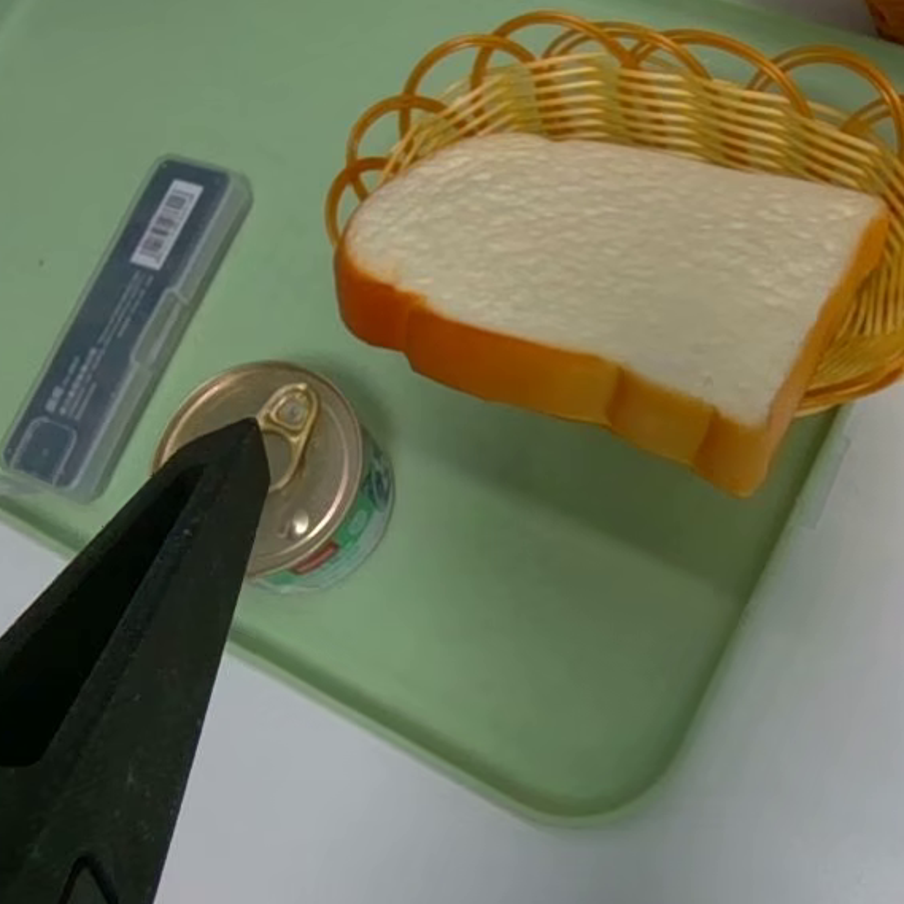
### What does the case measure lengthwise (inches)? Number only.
5.1

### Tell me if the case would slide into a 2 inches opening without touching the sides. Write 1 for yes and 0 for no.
1

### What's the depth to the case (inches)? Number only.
13.7

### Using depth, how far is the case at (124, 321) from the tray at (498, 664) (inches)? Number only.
6.9

